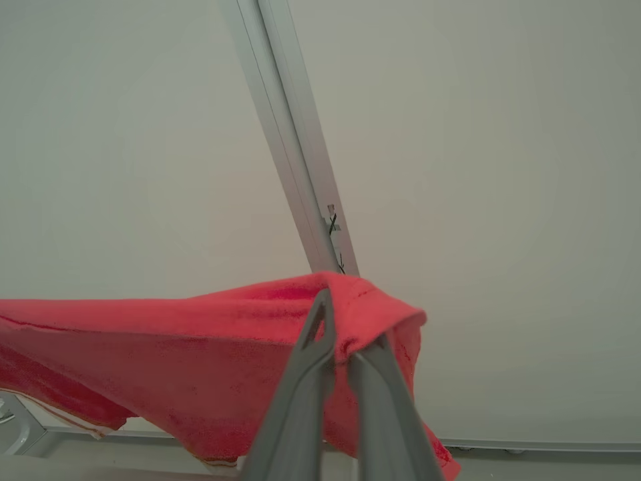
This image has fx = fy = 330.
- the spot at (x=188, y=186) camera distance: 45.3 cm
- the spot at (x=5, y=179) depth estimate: 55.3 cm
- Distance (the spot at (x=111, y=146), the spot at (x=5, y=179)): 24.5 cm
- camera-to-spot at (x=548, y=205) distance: 32.6 cm
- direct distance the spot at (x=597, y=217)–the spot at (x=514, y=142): 11.4 cm
